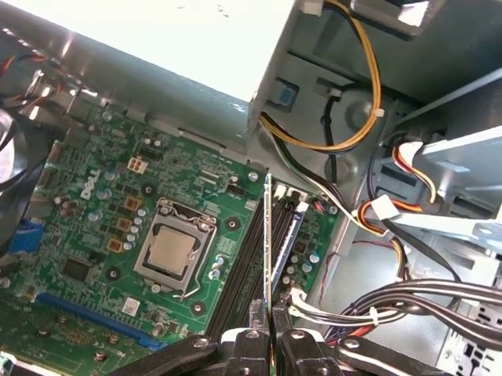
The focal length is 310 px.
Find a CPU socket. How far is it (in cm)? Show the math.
Location: (173, 254)
Edge pixels: (162, 289), (192, 209)
Span in pixels = √((192 - 162)² + (289 - 209)²) = 85 px
Real span ≈ 7.0 cm
Depth = focal length · real span / span in pixels = 310 · 7.0 / 85 = 25.5 cm
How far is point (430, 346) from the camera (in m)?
0.285
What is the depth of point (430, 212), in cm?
18.7
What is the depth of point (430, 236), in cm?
22.0
